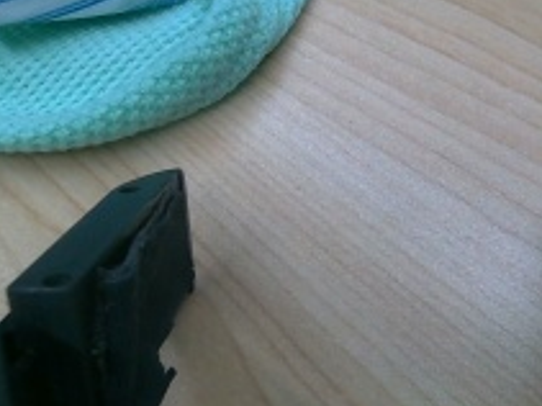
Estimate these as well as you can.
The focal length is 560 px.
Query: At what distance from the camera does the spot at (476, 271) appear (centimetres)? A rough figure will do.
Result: about 10 centimeters
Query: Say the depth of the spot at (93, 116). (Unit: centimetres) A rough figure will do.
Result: about 12 centimeters
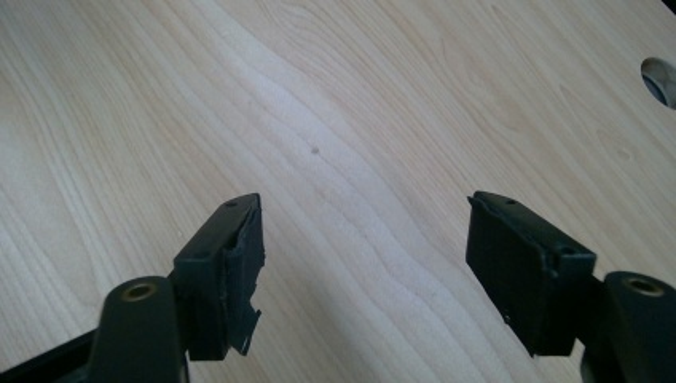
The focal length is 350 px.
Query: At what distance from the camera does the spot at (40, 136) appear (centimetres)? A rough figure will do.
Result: about 15 centimeters
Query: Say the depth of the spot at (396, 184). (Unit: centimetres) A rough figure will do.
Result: about 18 centimeters
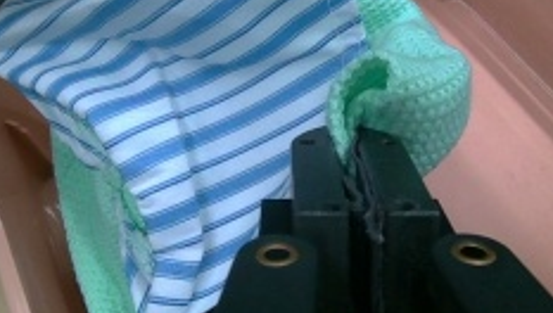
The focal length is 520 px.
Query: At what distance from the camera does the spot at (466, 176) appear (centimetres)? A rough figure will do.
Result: about 24 centimeters
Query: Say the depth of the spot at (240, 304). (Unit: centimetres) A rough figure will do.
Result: about 6 centimeters
